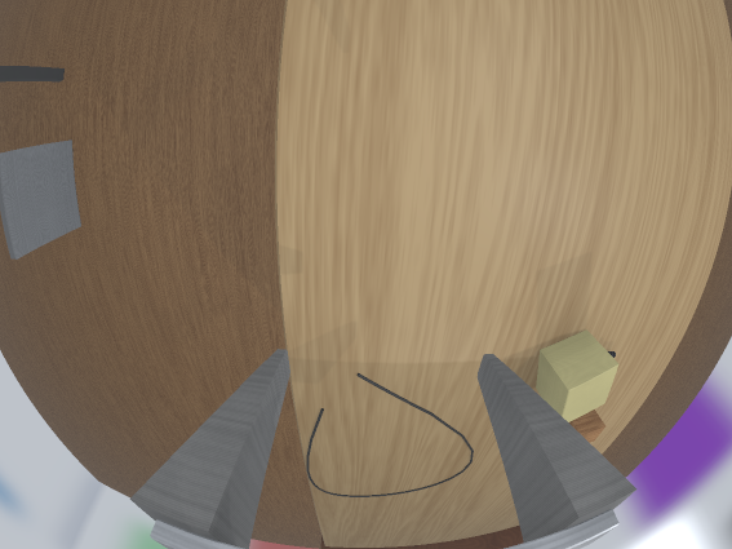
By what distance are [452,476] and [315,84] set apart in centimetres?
46.2

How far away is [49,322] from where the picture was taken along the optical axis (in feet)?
3.897

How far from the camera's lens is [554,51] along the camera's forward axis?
5.22 inches

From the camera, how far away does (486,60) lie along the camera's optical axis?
0.140 meters

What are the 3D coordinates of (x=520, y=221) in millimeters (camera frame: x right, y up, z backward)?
(109, 36, -186)

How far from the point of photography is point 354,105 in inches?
6.09

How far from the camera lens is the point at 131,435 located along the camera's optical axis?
166.4cm

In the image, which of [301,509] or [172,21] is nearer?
[172,21]

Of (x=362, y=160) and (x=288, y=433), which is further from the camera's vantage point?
(x=288, y=433)

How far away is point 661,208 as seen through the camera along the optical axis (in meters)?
0.179

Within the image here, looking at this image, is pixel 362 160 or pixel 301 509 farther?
pixel 301 509

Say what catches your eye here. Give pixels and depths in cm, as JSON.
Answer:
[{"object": "block", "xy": [589, 425], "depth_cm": 25.9}, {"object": "cube", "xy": [575, 375], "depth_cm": 19.6}]

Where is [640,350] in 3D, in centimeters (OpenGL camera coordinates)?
(35.4, -10.4, -25.7)

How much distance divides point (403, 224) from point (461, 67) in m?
0.109

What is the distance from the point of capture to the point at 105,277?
3.429ft

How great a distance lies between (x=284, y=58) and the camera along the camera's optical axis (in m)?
0.140

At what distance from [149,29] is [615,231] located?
142.0cm

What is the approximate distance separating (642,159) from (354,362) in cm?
30.8
